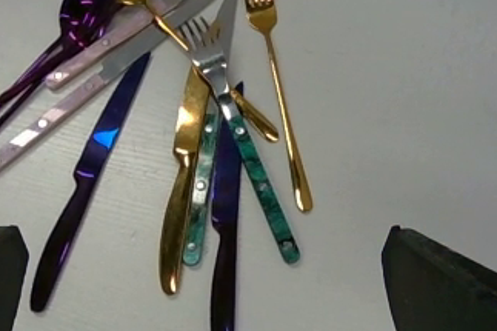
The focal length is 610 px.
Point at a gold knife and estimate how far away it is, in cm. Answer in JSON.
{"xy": [182, 182], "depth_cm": 44.5}
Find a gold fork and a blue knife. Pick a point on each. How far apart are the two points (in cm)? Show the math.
Gold fork: pixel (282, 96), depth ~ 46.7 cm
Blue knife: pixel (82, 190), depth ~ 44.8 cm
Gap across the image ~ 16.6 cm
Depth gap = 46.7 - 44.8 = 1.9 cm
Distance = sqrt(gap across the image**2 + depth gap**2) = sqrt(16.6**2 + 1.9**2) = 16.7 cm
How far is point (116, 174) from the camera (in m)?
0.453
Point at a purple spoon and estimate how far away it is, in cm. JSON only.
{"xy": [82, 13], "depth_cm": 48.1}
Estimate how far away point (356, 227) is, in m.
0.431
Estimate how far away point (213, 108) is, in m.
0.466
